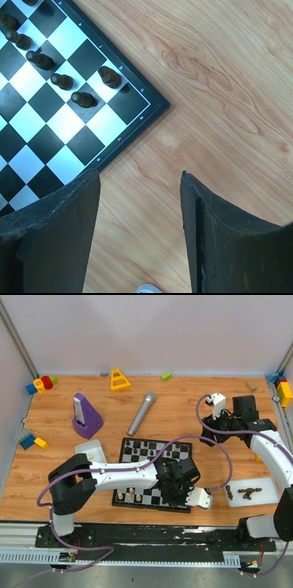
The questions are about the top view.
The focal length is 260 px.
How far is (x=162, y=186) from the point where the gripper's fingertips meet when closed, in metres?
0.140

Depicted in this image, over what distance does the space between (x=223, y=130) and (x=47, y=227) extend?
22.9cm

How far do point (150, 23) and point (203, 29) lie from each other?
5.6cm

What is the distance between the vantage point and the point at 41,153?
0.286 m

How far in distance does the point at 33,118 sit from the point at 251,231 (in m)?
0.271

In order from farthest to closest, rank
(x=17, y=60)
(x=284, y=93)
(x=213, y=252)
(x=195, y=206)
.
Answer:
(x=17, y=60) → (x=284, y=93) → (x=195, y=206) → (x=213, y=252)

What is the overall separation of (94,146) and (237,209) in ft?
0.682

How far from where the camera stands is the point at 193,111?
0.276 meters

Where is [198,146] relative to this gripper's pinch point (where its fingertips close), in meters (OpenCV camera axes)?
(0.059, -0.017, 0.128)

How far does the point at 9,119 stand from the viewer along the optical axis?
0.289 meters

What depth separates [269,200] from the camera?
0.885ft

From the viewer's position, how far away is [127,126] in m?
0.271

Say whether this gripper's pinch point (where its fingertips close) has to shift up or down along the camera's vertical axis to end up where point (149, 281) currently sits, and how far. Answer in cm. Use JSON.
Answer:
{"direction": "down", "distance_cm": 13.5}

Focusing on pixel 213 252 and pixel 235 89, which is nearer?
pixel 213 252

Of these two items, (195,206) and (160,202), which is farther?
(160,202)

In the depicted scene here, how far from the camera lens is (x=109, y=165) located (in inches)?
11.51

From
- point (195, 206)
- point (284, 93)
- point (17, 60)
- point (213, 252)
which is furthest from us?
point (17, 60)

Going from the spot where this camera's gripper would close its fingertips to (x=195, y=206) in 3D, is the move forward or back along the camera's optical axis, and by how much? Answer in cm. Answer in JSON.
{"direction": "back", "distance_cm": 5.5}

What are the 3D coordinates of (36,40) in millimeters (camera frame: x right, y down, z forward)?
(-117, -113, 279)

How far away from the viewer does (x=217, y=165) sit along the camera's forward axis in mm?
275

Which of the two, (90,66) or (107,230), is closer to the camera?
(90,66)

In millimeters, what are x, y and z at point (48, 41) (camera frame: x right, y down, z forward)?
(-104, -112, 277)

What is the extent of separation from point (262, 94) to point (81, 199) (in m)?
0.226

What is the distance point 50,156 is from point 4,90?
0.090 metres

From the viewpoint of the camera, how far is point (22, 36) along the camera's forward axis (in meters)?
0.267

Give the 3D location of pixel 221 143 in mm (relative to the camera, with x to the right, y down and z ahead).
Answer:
(78, -4, 273)

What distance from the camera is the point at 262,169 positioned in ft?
0.883
